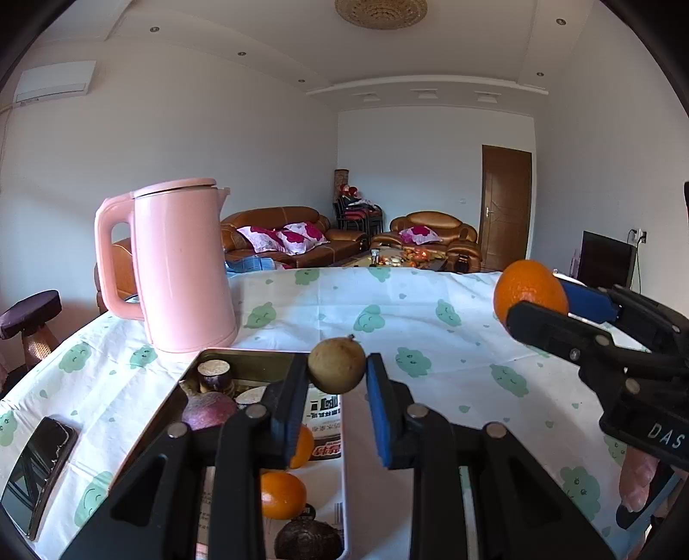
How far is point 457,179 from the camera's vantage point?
3.656 metres

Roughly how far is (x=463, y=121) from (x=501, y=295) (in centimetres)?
470.8

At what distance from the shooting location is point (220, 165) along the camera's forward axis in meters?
2.442

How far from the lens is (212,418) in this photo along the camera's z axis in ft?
0.546

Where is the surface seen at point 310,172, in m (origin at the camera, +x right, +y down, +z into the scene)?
(-0.426, -1.940, 3.840)

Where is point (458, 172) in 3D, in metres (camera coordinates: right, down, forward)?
(1.969, -1.978, 3.610)

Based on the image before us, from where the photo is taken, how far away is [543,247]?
2.951 m

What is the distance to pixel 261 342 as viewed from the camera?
1.153ft

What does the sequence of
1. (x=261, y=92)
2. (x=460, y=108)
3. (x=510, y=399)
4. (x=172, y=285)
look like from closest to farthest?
1. (x=510, y=399)
2. (x=172, y=285)
3. (x=261, y=92)
4. (x=460, y=108)

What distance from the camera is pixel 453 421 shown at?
215mm

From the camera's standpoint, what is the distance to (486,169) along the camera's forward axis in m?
3.404

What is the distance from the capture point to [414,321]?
0.411 m

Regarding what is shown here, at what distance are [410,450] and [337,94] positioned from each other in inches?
182.29

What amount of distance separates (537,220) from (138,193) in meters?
4.609

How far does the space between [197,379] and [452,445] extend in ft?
0.799

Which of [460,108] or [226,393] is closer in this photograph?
[226,393]

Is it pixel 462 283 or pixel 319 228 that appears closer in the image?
pixel 462 283
